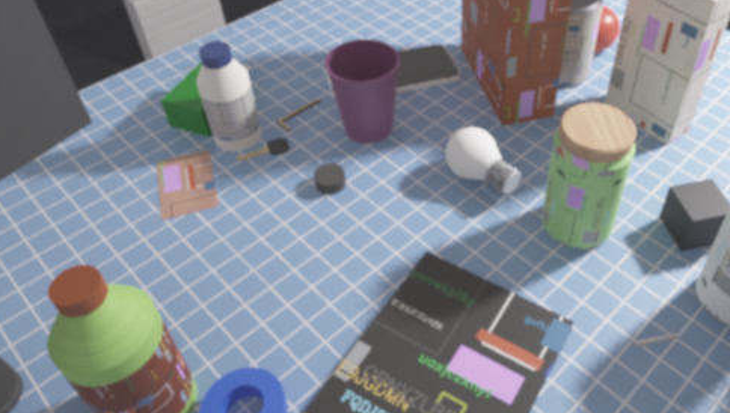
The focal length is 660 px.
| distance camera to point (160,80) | 83 cm. |
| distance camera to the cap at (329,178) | 68 cm. |
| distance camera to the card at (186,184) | 71 cm. |
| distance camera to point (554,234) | 61 cm. |
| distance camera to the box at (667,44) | 62 cm. |
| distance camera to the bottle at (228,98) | 68 cm. |
